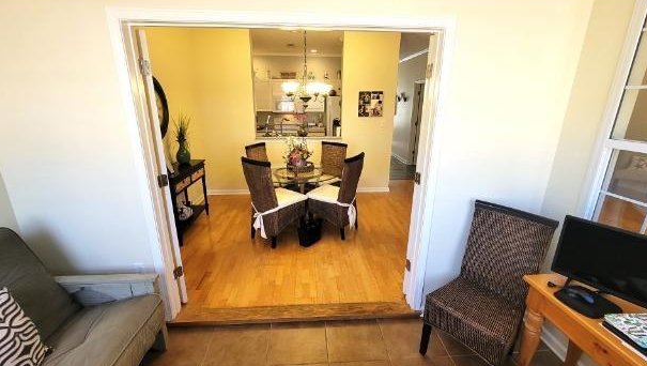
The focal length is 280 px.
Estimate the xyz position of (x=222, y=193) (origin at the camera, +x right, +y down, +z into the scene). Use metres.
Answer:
(-1.78, 0.18, 4.94)

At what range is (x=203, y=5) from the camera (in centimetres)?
151

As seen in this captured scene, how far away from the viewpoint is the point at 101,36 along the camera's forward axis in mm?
1530

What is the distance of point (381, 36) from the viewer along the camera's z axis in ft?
14.7

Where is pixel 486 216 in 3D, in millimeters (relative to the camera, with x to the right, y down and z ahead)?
(1056, 220, 1801)

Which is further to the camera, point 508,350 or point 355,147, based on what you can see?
point 355,147

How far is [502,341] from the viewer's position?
4.75 feet

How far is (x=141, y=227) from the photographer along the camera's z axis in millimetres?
1854

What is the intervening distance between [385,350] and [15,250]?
2264 millimetres

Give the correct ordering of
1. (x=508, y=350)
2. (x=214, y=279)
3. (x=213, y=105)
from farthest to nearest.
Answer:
(x=213, y=105) → (x=214, y=279) → (x=508, y=350)

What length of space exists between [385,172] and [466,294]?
3.45m

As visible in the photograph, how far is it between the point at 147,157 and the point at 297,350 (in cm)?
158

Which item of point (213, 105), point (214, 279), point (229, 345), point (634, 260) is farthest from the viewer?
point (213, 105)

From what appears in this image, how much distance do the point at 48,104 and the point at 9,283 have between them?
0.98m

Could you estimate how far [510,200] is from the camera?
1911 millimetres

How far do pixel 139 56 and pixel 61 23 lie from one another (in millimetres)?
358

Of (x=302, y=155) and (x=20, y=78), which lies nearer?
(x=20, y=78)

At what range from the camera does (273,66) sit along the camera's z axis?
6.97m

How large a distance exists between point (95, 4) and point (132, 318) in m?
1.70

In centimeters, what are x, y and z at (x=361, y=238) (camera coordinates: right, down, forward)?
(47, 67, 335)

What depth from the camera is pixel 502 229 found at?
174 cm

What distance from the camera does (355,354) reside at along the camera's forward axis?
1815 mm

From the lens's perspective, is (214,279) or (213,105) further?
(213,105)
